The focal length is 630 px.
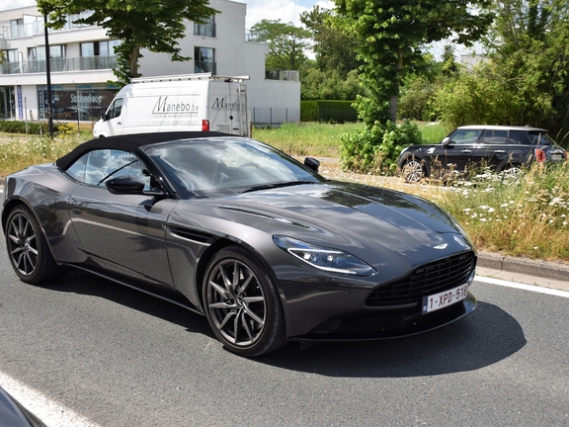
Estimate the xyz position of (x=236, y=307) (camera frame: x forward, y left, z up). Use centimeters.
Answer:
(413, 31, -62)

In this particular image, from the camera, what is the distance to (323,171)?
1493 cm

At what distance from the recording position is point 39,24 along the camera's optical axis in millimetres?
54333

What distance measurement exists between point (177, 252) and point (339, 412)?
167 centimetres

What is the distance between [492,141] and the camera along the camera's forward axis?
14.6m

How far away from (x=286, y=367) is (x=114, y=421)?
1156 millimetres

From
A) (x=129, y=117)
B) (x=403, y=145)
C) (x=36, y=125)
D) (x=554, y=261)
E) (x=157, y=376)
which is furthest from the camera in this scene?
(x=36, y=125)

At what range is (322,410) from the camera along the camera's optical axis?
11.2ft

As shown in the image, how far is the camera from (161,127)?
20629mm

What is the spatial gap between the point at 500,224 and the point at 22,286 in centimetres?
503

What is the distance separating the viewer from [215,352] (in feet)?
14.0

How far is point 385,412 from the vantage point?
11.1ft

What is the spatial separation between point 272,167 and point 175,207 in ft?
3.85

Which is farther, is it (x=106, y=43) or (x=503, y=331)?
(x=106, y=43)

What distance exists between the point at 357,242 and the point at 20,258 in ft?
12.0

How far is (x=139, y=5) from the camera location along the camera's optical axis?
23848 millimetres

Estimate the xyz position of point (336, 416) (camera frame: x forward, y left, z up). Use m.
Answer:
(3.35, -0.27, -1.07)

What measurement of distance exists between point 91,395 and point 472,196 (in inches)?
222

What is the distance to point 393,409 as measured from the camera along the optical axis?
343 cm

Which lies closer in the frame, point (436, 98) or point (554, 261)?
point (554, 261)

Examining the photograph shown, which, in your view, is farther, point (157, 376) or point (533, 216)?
point (533, 216)

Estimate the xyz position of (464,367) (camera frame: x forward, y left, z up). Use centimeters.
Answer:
(400, -114, -97)

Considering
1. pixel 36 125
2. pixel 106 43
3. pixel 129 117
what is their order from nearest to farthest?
pixel 129 117 → pixel 36 125 → pixel 106 43
